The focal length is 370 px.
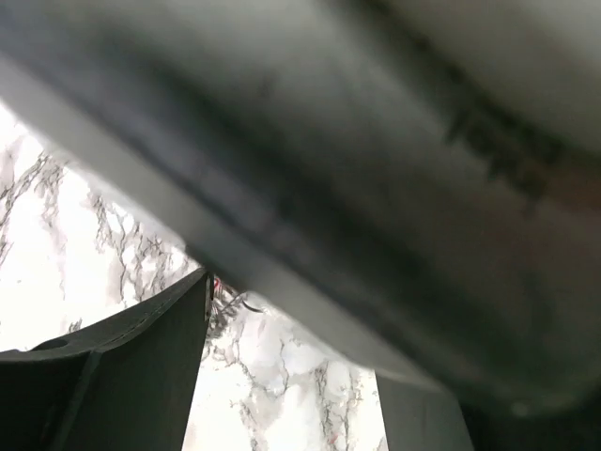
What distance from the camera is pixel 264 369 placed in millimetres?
392

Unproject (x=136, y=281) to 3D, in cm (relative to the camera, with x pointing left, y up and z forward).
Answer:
(18.6, -5.7, 40.9)

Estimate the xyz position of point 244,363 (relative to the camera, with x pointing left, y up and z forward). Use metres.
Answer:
(0.063, -0.142, 0.393)

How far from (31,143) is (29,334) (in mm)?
230

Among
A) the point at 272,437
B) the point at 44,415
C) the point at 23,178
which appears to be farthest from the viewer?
the point at 23,178

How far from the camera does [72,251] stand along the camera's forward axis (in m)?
0.41

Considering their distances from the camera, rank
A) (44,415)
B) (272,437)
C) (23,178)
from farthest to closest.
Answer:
1. (23,178)
2. (272,437)
3. (44,415)

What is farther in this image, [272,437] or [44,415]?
[272,437]

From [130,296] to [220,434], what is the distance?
0.574 ft

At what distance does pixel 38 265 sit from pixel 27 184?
0.10m

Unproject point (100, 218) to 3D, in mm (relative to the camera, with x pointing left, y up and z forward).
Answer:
(236, 13, 426)

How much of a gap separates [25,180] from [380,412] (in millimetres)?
485

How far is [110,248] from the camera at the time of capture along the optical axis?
417mm

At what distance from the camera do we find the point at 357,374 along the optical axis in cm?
39.9

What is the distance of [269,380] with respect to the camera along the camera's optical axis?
15.36 inches

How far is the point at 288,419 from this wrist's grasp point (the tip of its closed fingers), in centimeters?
29.2

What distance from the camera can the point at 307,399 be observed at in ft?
1.27

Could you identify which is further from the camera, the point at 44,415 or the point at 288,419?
the point at 288,419

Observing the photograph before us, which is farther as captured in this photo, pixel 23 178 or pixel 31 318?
pixel 23 178

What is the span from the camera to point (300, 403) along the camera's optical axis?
386 millimetres

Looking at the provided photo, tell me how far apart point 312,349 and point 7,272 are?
1.139 feet

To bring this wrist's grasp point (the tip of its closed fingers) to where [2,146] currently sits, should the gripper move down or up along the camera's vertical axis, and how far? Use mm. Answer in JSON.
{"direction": "up", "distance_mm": 121}

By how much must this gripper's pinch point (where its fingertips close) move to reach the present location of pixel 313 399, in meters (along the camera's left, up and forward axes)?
(-0.017, -0.161, 0.239)

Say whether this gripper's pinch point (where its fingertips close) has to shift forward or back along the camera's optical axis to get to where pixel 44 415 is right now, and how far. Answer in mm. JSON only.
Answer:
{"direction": "back", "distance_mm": 92}

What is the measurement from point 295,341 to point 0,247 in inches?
13.64

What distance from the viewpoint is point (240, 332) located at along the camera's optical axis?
0.40 meters

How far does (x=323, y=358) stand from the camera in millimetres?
401
